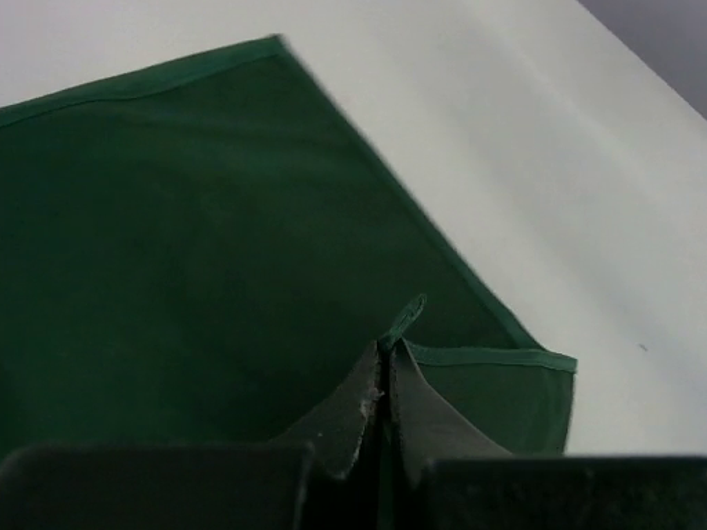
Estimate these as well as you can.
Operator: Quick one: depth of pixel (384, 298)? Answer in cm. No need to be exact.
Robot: Around 29 cm
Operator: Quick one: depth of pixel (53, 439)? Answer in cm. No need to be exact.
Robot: Around 22 cm
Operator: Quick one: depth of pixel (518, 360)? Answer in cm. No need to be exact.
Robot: Around 29 cm
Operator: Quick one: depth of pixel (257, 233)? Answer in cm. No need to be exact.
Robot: Around 29 cm
